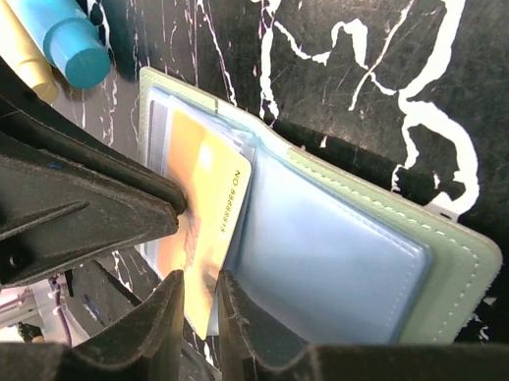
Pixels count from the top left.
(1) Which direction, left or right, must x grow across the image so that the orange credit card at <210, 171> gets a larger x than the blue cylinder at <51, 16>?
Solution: right
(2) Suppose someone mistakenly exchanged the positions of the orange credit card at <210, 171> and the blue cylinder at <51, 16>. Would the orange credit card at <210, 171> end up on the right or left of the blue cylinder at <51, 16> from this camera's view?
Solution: left
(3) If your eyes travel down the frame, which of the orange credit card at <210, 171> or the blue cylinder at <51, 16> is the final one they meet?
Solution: the orange credit card
